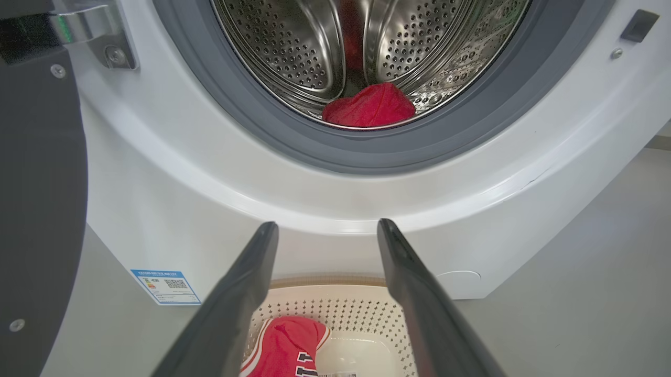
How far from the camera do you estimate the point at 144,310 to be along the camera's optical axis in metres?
0.35

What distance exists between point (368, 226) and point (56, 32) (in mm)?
268

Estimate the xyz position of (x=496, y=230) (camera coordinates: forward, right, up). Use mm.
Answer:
(293, 187, -58)

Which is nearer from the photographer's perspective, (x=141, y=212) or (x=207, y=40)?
(x=207, y=40)

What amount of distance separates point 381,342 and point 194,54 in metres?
0.39

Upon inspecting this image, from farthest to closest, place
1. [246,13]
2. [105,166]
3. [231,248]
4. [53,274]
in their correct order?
1. [246,13]
2. [231,248]
3. [105,166]
4. [53,274]

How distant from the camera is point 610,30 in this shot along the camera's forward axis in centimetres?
17.0

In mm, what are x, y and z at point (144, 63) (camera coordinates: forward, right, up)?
(161, -123, 76)

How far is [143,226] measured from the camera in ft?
0.78

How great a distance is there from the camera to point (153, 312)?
35.4 cm

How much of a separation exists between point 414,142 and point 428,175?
0.04 meters

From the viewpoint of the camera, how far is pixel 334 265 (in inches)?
12.18

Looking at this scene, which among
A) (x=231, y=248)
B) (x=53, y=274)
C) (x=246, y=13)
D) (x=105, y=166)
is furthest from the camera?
(x=246, y=13)

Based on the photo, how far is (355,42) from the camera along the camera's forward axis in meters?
0.44

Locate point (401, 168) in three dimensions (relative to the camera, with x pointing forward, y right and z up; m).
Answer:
(0.241, 0.063, 0.011)

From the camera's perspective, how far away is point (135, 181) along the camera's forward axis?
0.20 meters

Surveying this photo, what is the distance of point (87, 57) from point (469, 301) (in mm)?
560

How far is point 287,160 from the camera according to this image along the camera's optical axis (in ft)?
0.73

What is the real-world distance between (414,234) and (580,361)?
0.39 meters

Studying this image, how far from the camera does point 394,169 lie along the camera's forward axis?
0.793ft

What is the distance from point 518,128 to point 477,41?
0.25 m

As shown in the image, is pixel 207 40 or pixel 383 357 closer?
pixel 207 40

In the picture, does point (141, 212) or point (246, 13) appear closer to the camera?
point (141, 212)
